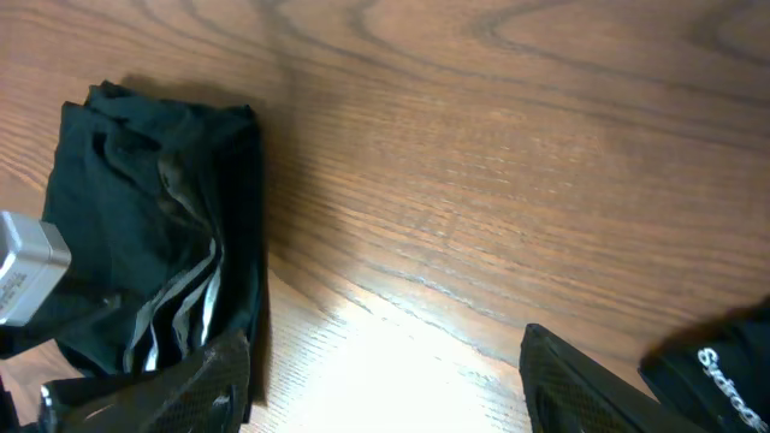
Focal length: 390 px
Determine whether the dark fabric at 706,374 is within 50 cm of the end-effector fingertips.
Yes.
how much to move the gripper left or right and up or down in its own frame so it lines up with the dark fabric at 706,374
Right by 17.4 cm / down by 9.3 cm.
